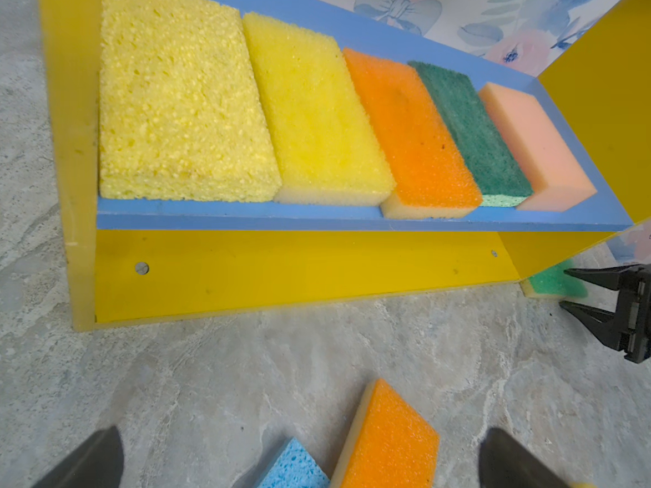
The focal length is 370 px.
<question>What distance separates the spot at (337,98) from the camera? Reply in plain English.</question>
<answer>The spot at (337,98) sits 8.7 in from the camera.</answer>
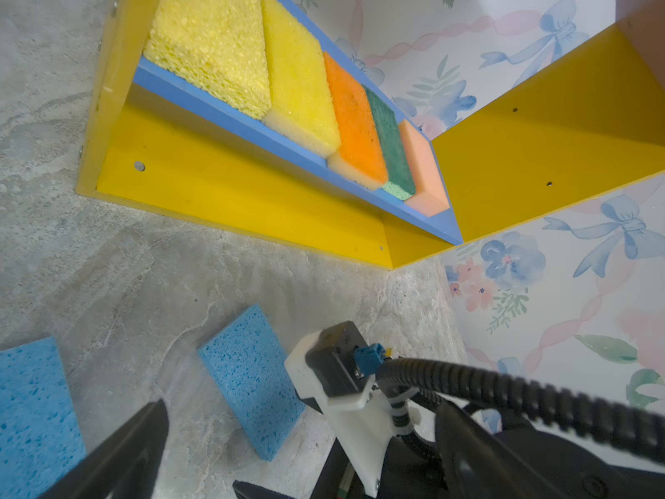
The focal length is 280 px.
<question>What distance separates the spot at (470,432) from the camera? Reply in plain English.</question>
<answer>The spot at (470,432) sits 3.2 in from the camera.</answer>
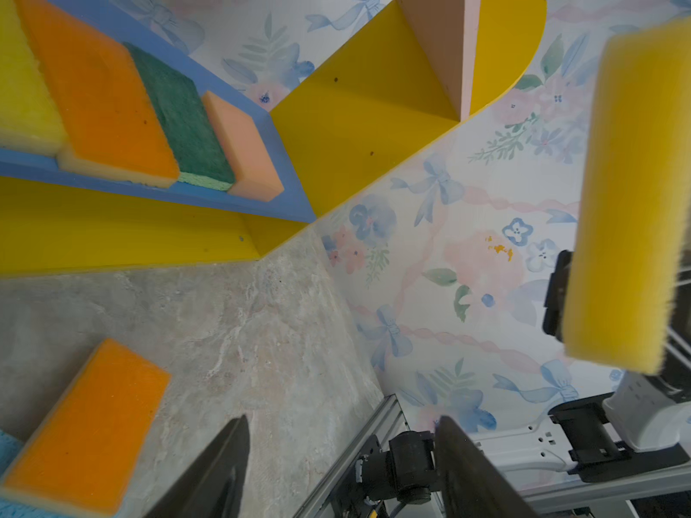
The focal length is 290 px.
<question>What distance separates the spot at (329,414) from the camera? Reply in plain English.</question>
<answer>The spot at (329,414) sits 20.6 in from the camera.</answer>
